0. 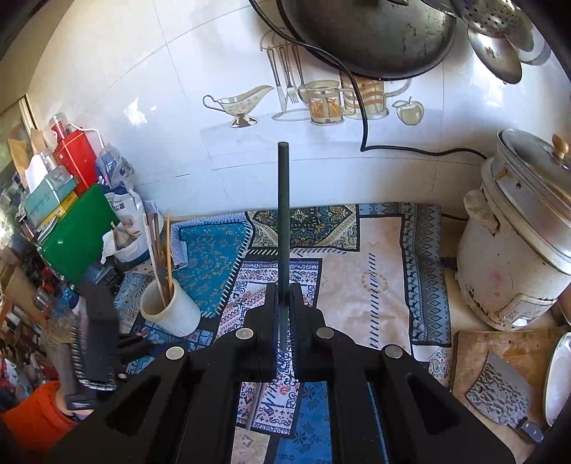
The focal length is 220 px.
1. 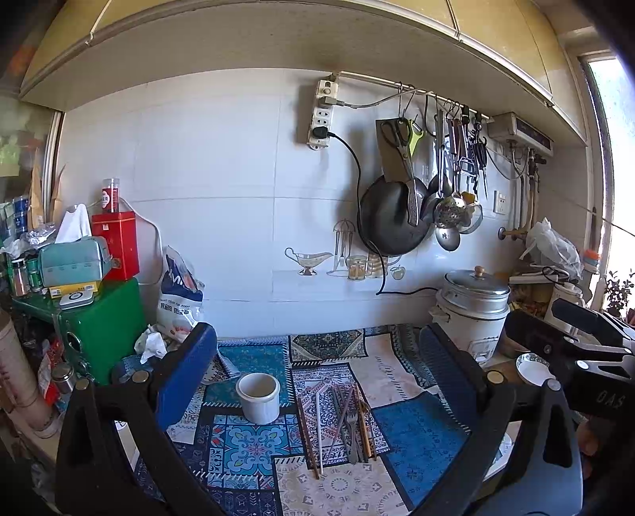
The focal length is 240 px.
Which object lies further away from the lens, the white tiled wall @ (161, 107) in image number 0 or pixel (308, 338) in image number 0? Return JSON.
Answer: {"answer": "white tiled wall @ (161, 107) in image number 0"}
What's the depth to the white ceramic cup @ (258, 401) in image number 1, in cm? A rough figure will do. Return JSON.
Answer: {"answer_cm": 41}
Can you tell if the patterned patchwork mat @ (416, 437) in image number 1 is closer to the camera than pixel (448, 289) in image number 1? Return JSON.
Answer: {"answer": true}
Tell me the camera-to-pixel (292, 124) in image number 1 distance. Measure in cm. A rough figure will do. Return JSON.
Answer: {"answer_cm": 59}
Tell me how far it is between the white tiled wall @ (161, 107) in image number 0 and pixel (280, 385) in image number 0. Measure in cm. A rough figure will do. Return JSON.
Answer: {"answer_cm": 55}
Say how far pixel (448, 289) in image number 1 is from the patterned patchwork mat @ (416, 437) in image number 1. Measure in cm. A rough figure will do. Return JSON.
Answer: {"answer_cm": 42}
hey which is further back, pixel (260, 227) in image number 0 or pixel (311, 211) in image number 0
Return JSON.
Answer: {"answer": "pixel (260, 227) in image number 0"}
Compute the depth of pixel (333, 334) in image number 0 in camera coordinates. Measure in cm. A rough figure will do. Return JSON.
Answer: {"answer_cm": 8}
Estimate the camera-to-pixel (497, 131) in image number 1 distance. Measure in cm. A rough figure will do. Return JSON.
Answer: {"answer_cm": 63}
